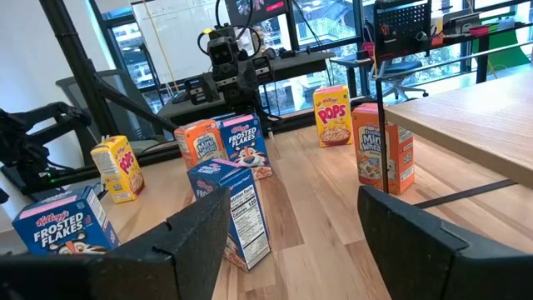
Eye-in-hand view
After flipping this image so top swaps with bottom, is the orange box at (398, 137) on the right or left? right
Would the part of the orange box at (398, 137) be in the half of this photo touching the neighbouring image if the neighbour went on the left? no
